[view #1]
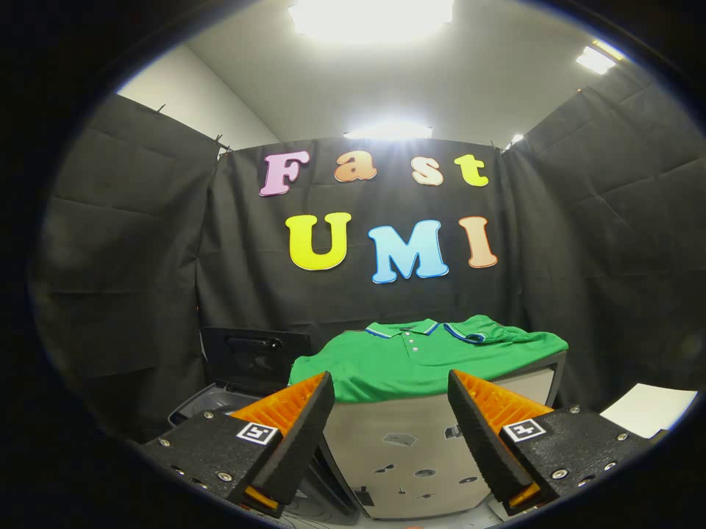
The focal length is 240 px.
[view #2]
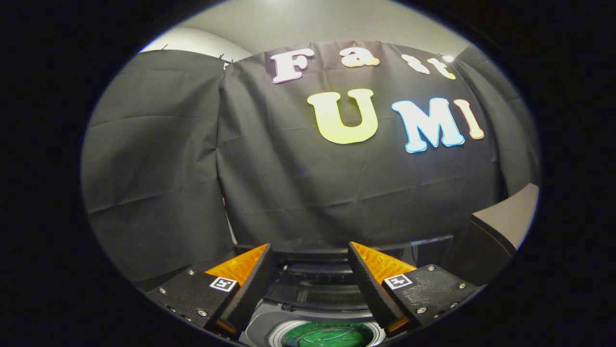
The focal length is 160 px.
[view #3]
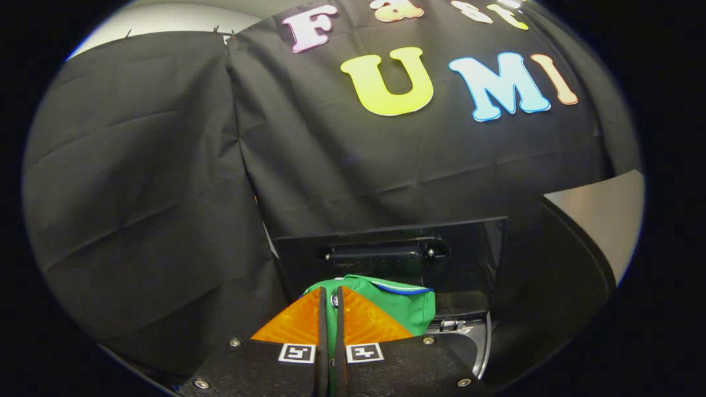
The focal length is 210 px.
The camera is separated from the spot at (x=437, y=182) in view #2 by 579 millimeters.
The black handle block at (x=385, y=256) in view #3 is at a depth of 286 millimeters.
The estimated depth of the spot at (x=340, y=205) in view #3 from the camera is 774 millimeters.
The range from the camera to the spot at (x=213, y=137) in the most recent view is 644 millimeters.
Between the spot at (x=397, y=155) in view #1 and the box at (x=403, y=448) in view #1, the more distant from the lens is the spot at (x=397, y=155) in view #1.
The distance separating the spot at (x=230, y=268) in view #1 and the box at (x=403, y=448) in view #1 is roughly 1081 millimeters.
